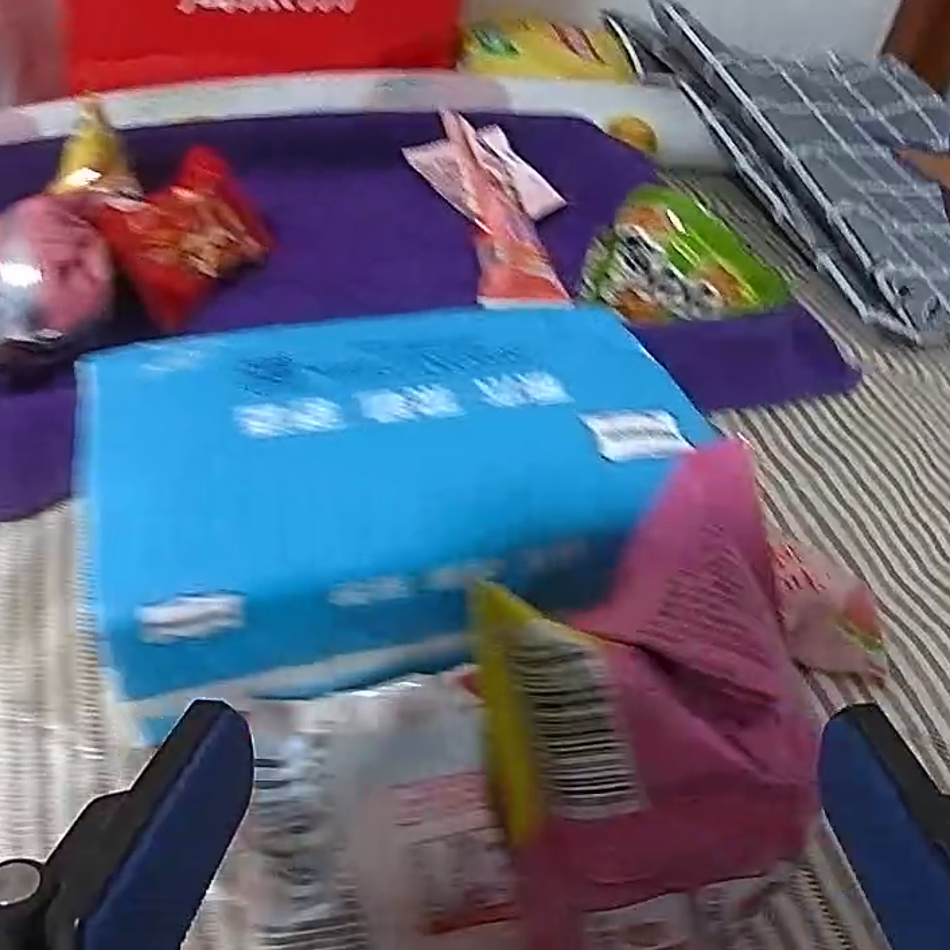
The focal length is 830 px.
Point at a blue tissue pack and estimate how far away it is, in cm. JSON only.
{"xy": [350, 472], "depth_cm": 17.2}
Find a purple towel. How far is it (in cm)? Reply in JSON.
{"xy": [337, 217], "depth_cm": 35.6}
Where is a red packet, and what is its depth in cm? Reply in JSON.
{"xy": [182, 230], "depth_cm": 27.3}
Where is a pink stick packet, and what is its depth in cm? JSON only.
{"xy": [505, 217], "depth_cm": 33.9}
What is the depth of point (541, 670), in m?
0.135
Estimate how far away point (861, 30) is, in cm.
63.0
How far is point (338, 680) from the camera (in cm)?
18.2
